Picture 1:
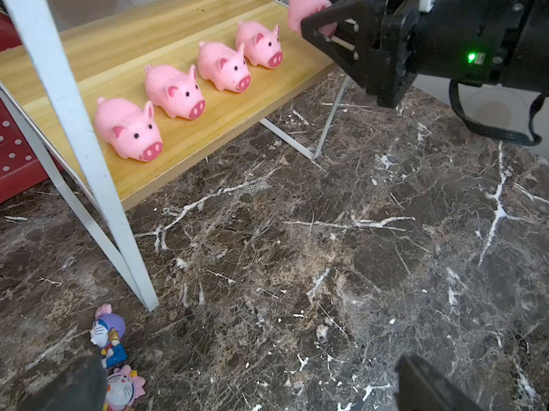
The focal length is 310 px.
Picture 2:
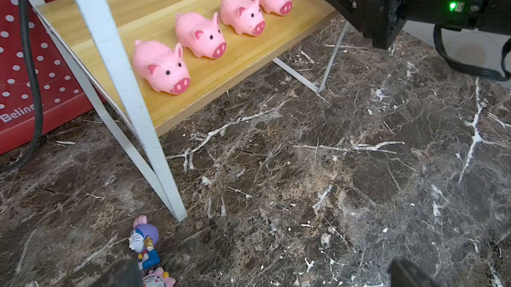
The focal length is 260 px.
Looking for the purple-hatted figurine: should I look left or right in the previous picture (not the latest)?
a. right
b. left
b.
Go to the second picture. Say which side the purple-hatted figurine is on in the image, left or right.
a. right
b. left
b.
